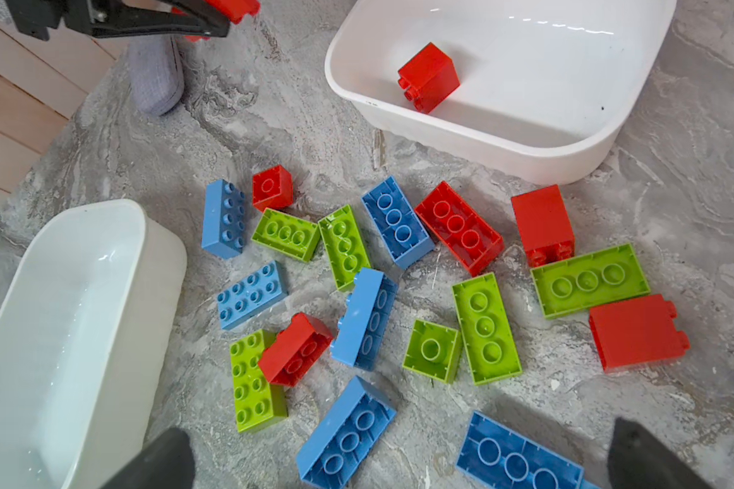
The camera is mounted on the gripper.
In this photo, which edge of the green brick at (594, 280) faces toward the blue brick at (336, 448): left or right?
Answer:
Left
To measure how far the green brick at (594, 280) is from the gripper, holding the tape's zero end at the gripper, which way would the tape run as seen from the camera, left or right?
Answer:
Right
